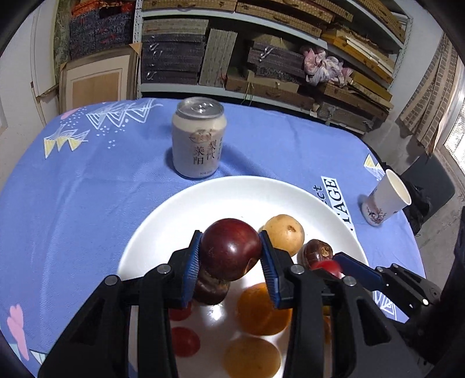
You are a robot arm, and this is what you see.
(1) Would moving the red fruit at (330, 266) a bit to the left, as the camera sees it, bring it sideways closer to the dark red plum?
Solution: yes
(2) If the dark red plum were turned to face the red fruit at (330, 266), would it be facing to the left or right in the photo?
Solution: right
